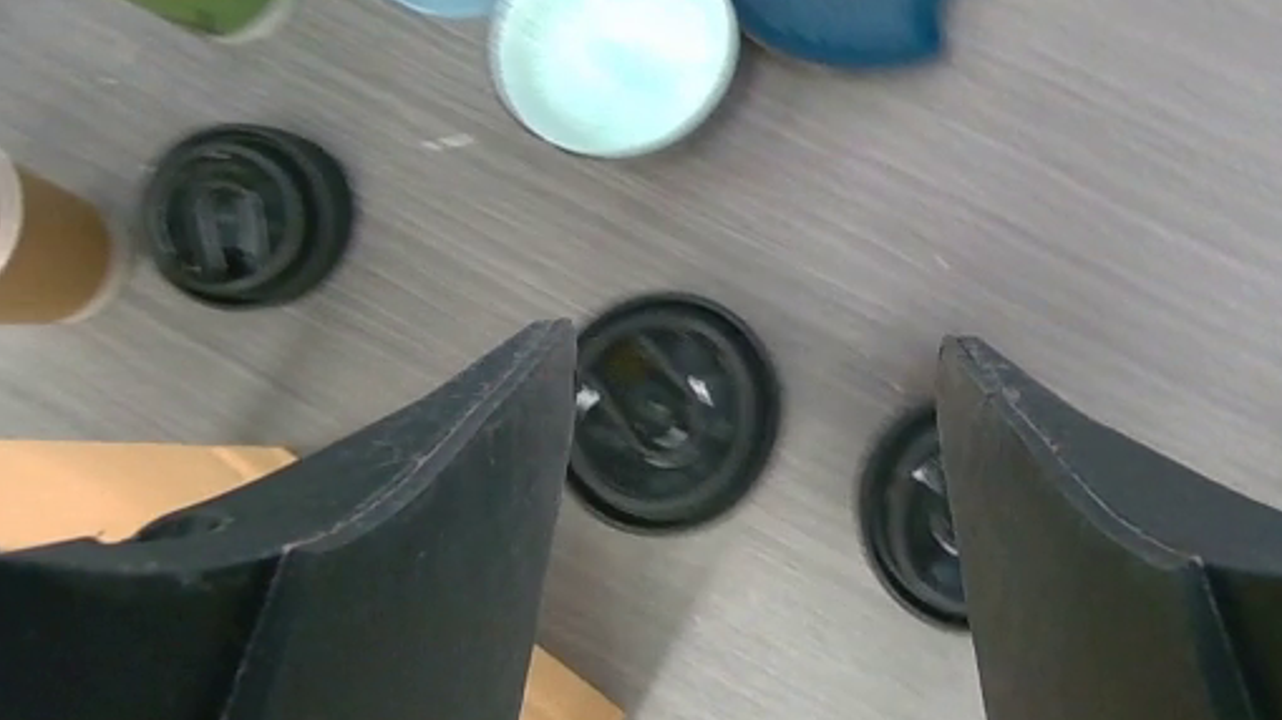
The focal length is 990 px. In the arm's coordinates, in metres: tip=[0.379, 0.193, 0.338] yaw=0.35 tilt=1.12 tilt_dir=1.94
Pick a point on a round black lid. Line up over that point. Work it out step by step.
Round black lid: at (907, 529)
Spot straight below the gripper: (784, 429)
Gap right in the picture ≈ 0.044 m
Gap up in the picture ≈ -0.035 m
Picture right, in the arm's axes = (cos(yaw), sin(yaw)) = (cos(0.35), sin(0.35)) = (0.939, 0.343)
Picture up, in the arm's axes = (-sin(yaw), cos(yaw)) = (-0.343, 0.939)
Move = gap right * picture right + gap up * picture up = 0.044 * (0.939, 0.343) + (-0.035) * (-0.343, 0.939) = (0.053, -0.018) m
Goal = tip + move = (0.379, 0.193) + (0.053, -0.018) = (0.432, 0.175) m
Distance to move = sqrt(0.053^2 + (-0.018)^2) = 0.056 m
Already lined up (within 0.02 m)? 0.056 >= 0.02, so no
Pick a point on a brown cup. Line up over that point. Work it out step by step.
Brown cup: at (41, 258)
Spot straight below the gripper: (784, 429)
Gap right in the picture ≈ -0.329 m
Gap up in the picture ≈ 0.073 m
Picture right, in the arm's axes = (cos(yaw), sin(yaw)) = (cos(0.35), sin(0.35)) = (0.939, 0.343)
Picture up, in the arm's axes = (-sin(yaw), cos(yaw)) = (-0.343, 0.939)
Move = gap right * picture right + gap up * picture up = -0.329 * (0.939, 0.343) + 0.073 * (-0.343, 0.939) = (-0.334, -0.044) m
Goal = tip + move = (0.379, 0.193) + (-0.334, -0.044) = (0.045, 0.149) m
Distance to move = sqrt((-0.334)^2 + (-0.044)^2) = 0.337 m
Already lined up (within 0.02 m)? 0.337 >= 0.02, so no
